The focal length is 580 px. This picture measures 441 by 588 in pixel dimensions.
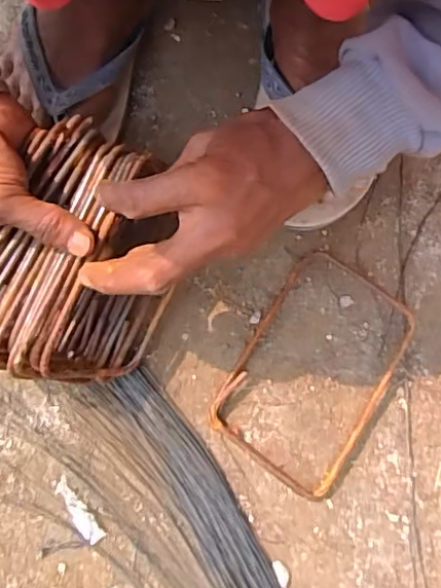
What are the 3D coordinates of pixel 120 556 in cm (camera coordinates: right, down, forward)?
(-6.6, 16.6, 42.9)

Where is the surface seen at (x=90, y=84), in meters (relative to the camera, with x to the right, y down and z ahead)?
(-0.101, -0.163, 0.430)

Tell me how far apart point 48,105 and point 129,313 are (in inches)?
6.84

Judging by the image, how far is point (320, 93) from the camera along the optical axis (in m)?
0.31

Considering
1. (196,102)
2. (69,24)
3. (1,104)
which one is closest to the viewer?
(1,104)

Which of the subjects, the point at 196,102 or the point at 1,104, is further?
the point at 196,102

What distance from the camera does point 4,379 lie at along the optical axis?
17.55 inches

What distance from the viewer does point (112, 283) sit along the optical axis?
0.32m

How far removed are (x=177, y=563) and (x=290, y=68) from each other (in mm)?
351

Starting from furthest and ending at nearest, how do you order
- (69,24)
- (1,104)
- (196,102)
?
(196,102) → (69,24) → (1,104)

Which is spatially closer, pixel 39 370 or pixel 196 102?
pixel 39 370

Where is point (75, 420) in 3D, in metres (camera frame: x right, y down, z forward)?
(-0.103, 0.085, 0.441)

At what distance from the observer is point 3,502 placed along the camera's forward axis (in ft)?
1.43

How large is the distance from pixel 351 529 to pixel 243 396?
10.8cm

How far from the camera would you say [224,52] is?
48.4 centimetres

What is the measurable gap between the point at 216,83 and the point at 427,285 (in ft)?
0.78

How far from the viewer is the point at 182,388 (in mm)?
445

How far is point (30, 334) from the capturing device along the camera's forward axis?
1.157 feet

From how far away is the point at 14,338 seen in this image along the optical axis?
35.7 cm

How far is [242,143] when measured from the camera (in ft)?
0.99

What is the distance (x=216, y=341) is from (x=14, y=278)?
0.16 m

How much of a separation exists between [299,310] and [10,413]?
22.2cm

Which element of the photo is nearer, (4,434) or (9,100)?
(9,100)
